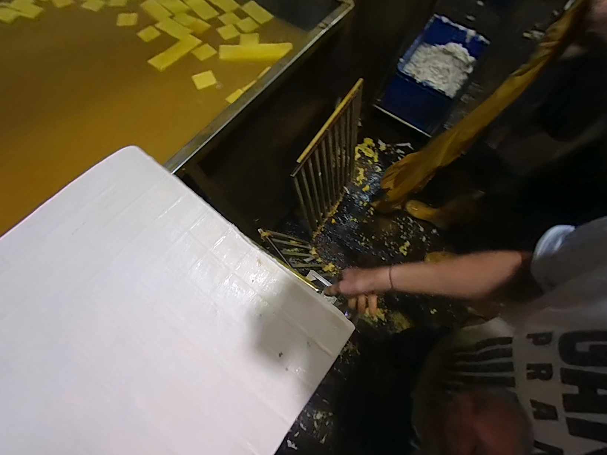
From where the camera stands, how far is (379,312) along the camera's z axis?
4.367ft

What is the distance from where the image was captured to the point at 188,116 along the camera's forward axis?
0.768 metres

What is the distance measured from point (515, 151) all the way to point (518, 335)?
1576 mm

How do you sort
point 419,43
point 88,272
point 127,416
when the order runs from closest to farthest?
point 127,416 < point 88,272 < point 419,43

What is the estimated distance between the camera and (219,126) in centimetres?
57.6

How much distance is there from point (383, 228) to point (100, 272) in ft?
4.374

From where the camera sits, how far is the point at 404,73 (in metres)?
1.299

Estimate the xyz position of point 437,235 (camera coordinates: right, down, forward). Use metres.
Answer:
(0.747, 0.044, 1.447)

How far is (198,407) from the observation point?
1.136 feet

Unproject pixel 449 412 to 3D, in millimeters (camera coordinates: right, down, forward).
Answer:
(184, 234, 329)

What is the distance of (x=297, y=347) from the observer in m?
0.379

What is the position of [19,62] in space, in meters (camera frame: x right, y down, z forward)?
(-0.820, -0.477, 0.753)

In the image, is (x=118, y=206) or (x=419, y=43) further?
(x=419, y=43)

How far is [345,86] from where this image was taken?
40.28 inches

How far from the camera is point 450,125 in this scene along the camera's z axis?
5.559 feet

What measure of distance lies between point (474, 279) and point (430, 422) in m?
0.216

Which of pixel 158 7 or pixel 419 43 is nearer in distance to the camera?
pixel 158 7

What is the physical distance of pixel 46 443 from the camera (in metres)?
0.324

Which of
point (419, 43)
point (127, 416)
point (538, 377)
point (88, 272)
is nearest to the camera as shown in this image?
point (538, 377)

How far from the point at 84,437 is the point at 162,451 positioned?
3.95 inches

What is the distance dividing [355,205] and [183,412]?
1.316 metres

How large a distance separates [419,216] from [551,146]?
2.318 feet

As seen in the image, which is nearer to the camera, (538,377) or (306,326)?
(538,377)
